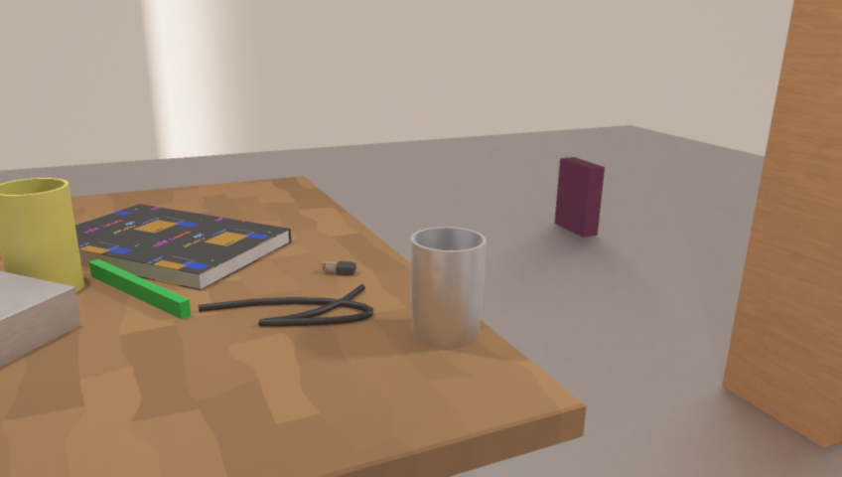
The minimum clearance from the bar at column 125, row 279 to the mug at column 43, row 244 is 1.0 cm.
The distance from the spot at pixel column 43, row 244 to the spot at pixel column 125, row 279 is 7.8 cm.
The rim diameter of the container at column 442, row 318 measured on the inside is 5.9 cm.
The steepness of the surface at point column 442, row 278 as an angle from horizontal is 89°.
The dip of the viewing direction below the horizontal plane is 19°.
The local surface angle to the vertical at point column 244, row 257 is 1°.
